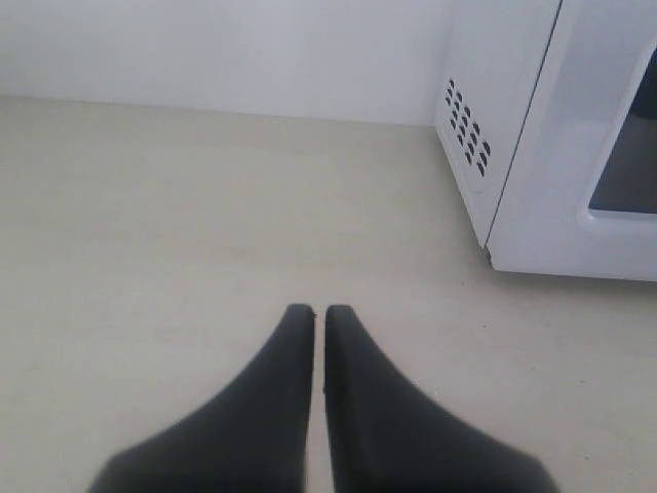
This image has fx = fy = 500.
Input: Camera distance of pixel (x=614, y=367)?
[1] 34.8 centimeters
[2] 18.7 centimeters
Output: 1
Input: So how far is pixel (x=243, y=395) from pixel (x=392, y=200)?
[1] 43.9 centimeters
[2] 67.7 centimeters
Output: 1
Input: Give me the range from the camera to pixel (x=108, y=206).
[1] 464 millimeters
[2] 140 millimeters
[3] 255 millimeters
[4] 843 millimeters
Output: 1
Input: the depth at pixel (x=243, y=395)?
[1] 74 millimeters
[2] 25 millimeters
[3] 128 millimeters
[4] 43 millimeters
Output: 1
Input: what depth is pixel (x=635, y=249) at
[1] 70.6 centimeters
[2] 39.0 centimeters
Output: 2
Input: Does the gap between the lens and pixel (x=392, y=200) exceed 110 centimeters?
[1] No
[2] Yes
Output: 1
